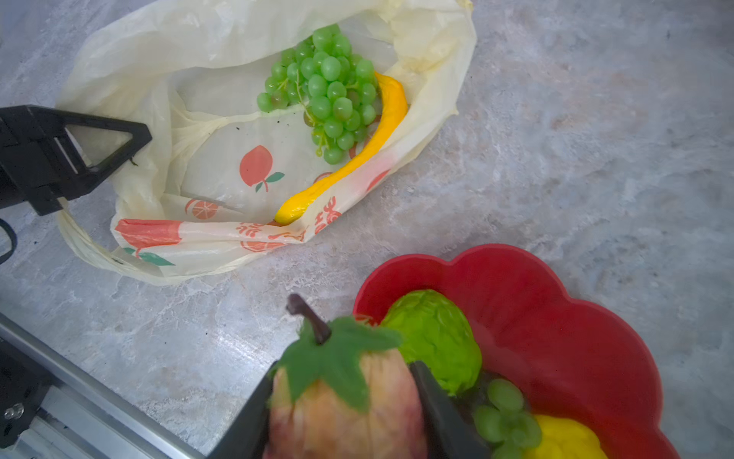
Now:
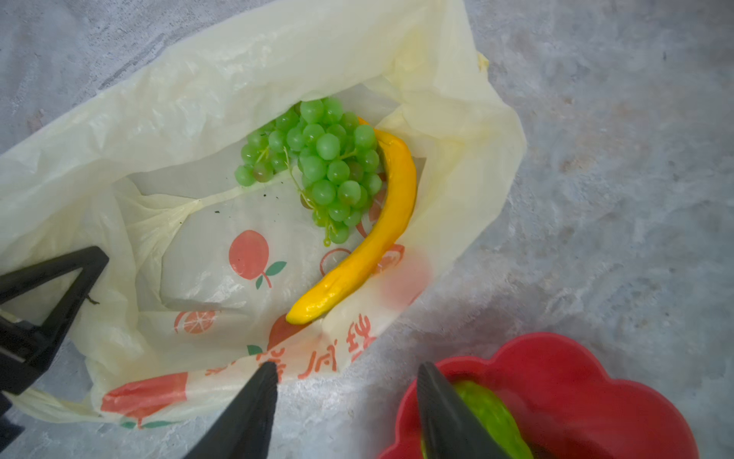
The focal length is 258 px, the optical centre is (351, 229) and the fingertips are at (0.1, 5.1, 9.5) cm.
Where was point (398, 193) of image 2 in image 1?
[388, 122]
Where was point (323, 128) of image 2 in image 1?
[330, 56]
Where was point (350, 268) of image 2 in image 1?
[334, 177]
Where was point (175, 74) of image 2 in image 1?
out of view
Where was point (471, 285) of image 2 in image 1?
[450, 219]
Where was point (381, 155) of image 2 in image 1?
[380, 94]
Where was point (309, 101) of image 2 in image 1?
[319, 30]
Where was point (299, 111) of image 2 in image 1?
[312, 41]
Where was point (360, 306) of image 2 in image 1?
[335, 191]
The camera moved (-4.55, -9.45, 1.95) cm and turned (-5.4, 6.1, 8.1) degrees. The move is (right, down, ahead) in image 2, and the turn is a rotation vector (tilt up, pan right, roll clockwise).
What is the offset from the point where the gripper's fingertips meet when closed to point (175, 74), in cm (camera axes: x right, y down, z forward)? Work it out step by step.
In image 1: out of view, so can't triangulate
Depth by eye ≈ 13.8 cm
Right of the camera ≈ -9.4 cm
Down from the camera ≈ -7.8 cm
Offset = (right, down, depth) - fingertips = (-9.4, -7.8, 13.8) - (0.1, 5.1, 9.5) = (-9.5, -12.9, 4.3) cm
Between the fingers? no
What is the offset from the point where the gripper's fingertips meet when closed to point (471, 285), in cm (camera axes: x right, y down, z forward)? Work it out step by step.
In image 1: (450, 219)
Lens distortion: small
Corrected for the turn = (450, 219) rotated by (5.4, -6.1, -8.1) degrees = (417, 184)
Shift in y = 184 - 285 = -101 px
Pixels from centre = 184 - 229 = -45 px
Depth = (focal length × move down - pixels from centre × move ahead) / shift = (258 × (-9.45) - (-45) × 1.95) / (-101) = (-2438.1 - (-87.75)) / (-101) = -2350.35 / (-101) = 23.3 cm
Right of the camera ≈ 10.9 cm
Down from the camera ≈ 4.7 cm
Offset = (right, down, depth) - fingertips = (10.9, 4.7, 23.3) - (0.1, 5.1, 9.5) = (10.8, -0.4, 13.8) cm
Between the fingers? no
